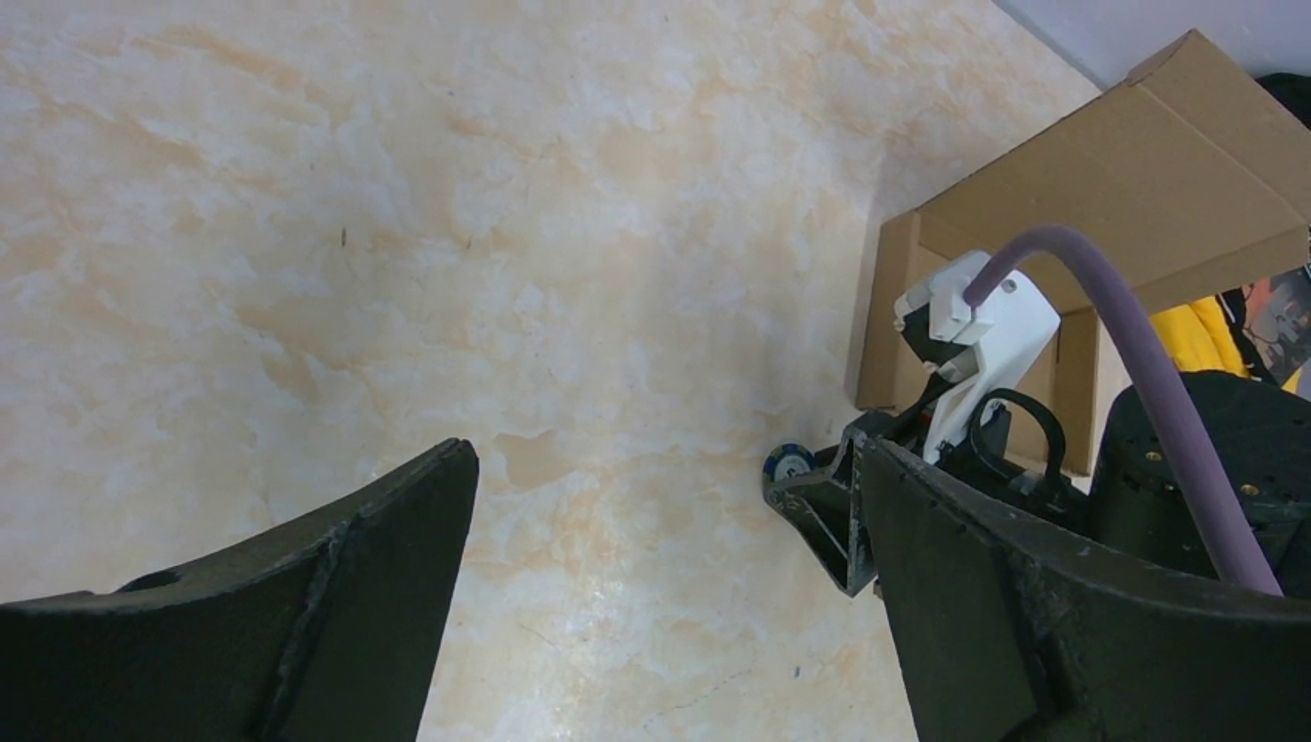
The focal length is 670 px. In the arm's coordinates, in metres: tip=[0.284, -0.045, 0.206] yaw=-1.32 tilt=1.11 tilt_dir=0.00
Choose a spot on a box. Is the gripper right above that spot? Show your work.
Box: pixel (1167, 169)
Spot straight below the gripper: (489, 477)
Gap right in the picture ≈ 0.342 m
Gap up in the picture ≈ 0.172 m
Picture right, in the arm's axes = (cos(yaw), sin(yaw)) = (cos(-1.32), sin(-1.32)) = (0.248, -0.969)
Picture up, in the arm's axes = (-sin(yaw), cos(yaw)) = (0.969, 0.248)
Move = gap right × picture right + gap up × picture up = 0.342 × (0.248, -0.969) + 0.172 × (0.969, 0.248) = (0.251, -0.289) m
Target = tip + move = (0.284, -0.045) + (0.251, -0.289) = (0.535, -0.334) m
Length of the move = √(0.251² + (-0.289)²) = 0.383 m
Lined up (within 0.02 m)? 0.383 ≥ 0.02, so no
